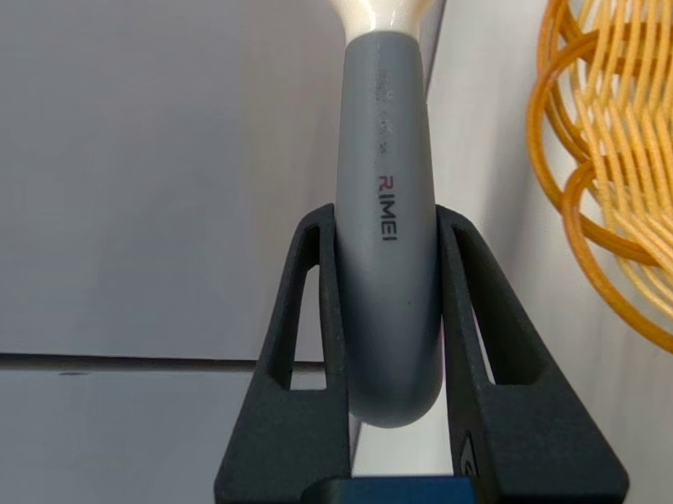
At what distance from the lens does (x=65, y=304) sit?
0.130 meters

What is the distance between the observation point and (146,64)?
5.39 inches

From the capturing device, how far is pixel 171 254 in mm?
146

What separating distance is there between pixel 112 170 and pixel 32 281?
33 millimetres

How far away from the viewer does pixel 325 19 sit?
0.170 meters

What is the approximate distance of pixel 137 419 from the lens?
14.5cm

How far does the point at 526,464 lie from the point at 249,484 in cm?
3.5

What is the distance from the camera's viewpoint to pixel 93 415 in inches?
5.43

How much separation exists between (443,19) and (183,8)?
106 mm

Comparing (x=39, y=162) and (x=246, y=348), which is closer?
(x=39, y=162)

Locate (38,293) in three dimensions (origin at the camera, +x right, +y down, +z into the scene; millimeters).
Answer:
(-71, 10, 126)

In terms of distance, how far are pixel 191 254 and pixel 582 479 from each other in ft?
0.377

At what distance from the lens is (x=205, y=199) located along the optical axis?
0.495 feet

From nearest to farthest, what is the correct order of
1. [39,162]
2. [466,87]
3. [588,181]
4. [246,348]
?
[588,181] → [39,162] → [246,348] → [466,87]

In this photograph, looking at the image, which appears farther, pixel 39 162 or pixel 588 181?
pixel 39 162

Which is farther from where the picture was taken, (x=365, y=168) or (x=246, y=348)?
(x=246, y=348)

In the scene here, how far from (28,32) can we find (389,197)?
90mm

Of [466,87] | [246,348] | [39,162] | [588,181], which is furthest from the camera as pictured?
[466,87]

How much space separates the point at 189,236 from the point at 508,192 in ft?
0.331

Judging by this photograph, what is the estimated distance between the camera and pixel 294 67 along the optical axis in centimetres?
16.5

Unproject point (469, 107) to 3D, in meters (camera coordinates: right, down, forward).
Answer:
(0.048, -0.052, 0.187)

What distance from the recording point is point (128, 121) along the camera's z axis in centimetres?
13.5

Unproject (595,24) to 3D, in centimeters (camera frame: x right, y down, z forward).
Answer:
(5.9, -5.2, 11.6)
